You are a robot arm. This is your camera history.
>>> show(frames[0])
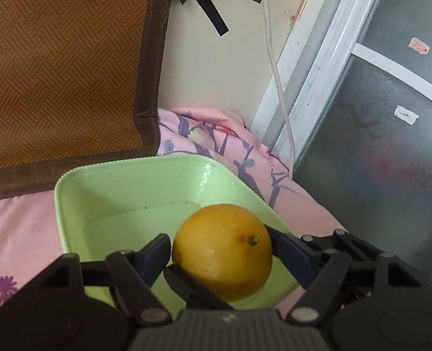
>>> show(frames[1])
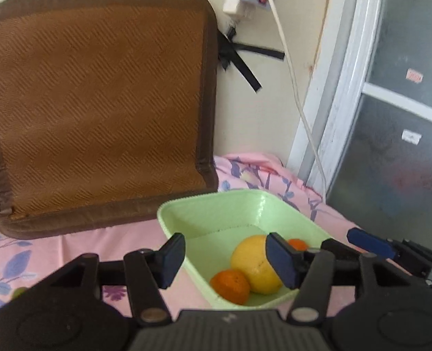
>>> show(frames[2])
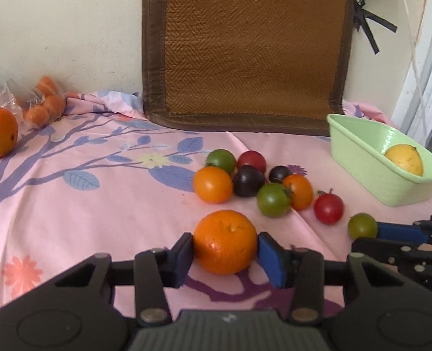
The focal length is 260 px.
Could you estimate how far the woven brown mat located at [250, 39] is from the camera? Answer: 0.374 meters
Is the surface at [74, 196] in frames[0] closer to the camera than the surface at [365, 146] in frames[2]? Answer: Yes
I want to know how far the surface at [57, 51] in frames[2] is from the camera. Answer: 0.314 meters
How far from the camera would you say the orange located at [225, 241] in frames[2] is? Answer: 0.138 meters
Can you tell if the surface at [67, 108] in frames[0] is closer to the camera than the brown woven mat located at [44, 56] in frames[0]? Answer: No
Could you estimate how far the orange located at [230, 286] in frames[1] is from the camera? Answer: 0.211 meters
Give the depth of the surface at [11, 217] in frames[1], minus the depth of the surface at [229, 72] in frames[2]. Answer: -0.126 meters
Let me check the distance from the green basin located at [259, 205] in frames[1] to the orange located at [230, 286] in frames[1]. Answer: 0.167 meters
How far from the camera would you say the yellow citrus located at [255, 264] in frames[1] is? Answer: 0.230 meters
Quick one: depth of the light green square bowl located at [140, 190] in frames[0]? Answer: 0.246 meters
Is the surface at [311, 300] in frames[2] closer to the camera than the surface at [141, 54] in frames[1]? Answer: Yes
